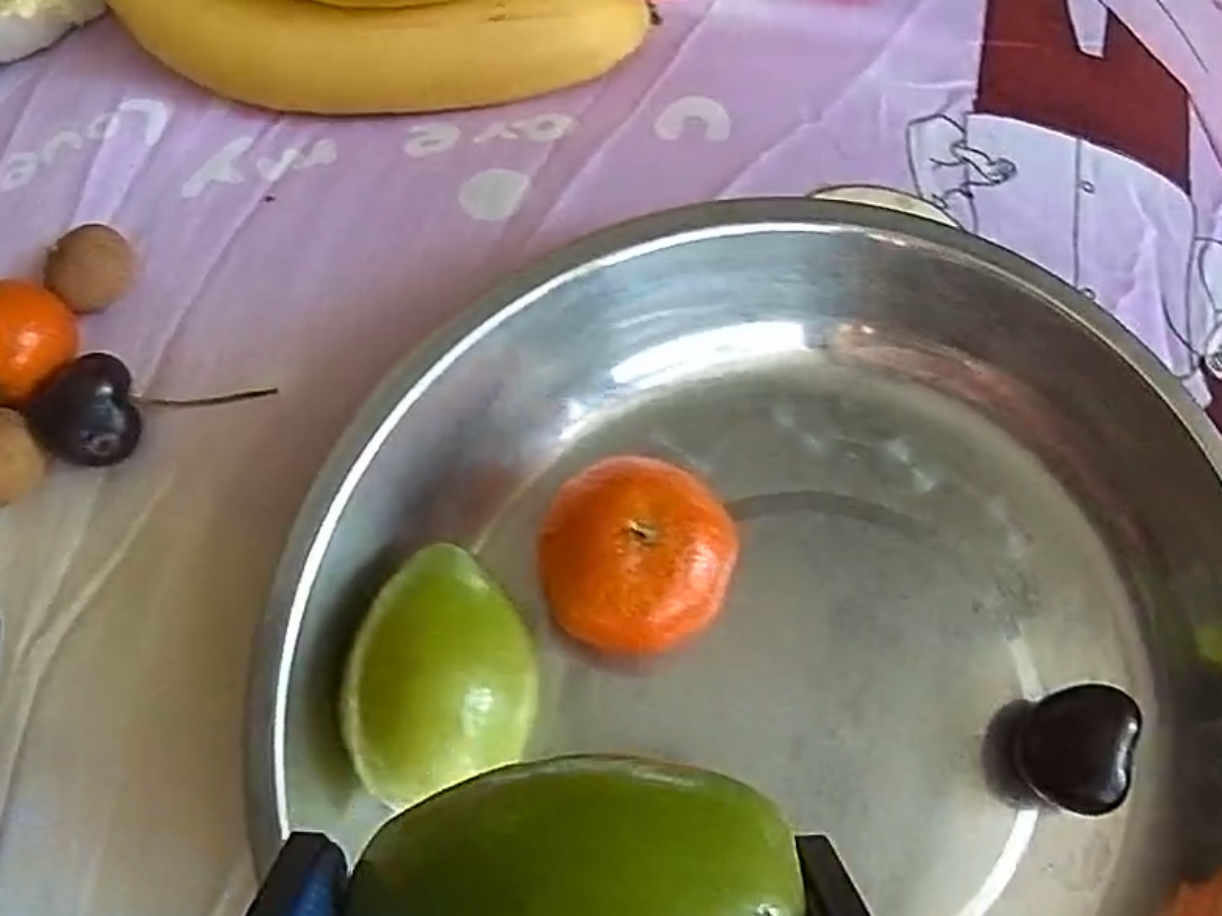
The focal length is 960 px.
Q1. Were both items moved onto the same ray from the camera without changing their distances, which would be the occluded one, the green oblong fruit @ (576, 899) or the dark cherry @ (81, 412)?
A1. the dark cherry

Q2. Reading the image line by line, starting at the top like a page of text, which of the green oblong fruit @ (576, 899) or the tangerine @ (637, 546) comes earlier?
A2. the tangerine

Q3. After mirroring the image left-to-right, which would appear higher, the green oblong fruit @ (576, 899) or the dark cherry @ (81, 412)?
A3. the dark cherry

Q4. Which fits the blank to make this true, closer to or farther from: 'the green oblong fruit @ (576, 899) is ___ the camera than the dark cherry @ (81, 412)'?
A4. closer to

